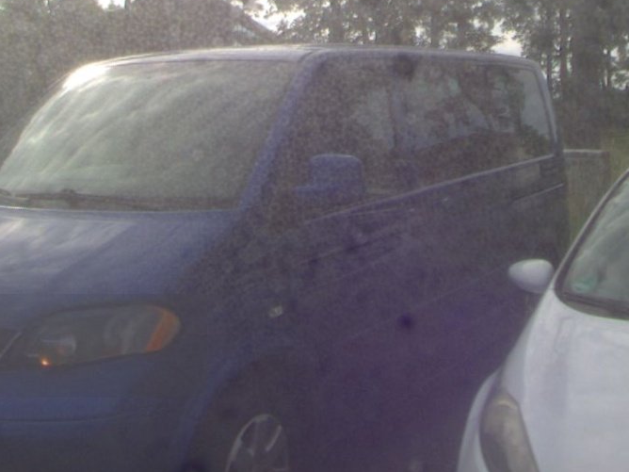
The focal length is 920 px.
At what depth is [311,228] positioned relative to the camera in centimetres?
366

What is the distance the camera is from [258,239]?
3341mm

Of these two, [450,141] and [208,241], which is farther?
[450,141]

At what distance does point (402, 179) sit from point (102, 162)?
1.35 m

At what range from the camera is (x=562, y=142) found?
6373 mm

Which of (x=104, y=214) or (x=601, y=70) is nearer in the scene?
(x=104, y=214)

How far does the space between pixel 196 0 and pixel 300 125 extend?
63355mm

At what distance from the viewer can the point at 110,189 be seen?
358 cm

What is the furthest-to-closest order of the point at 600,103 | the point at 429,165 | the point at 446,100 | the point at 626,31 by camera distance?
the point at 626,31, the point at 600,103, the point at 446,100, the point at 429,165

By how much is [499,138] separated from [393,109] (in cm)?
121

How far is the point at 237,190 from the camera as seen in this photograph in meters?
3.41

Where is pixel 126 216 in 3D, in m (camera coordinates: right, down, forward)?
(-0.67, -0.07, 3.30)

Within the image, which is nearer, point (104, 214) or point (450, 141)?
point (104, 214)

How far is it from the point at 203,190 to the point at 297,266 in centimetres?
45

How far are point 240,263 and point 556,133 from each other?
11.8 feet

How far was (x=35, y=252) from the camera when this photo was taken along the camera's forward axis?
10.5 feet

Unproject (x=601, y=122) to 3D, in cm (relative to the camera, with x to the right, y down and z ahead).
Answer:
(479, -184, 1528)

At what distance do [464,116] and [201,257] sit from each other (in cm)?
229

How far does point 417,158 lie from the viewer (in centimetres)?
446

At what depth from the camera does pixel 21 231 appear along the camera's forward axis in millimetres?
3347

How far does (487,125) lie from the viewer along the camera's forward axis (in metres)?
5.27

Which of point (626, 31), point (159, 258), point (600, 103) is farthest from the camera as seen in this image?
point (626, 31)

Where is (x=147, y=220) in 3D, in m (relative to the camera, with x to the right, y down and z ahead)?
(-0.58, -0.06, 3.26)
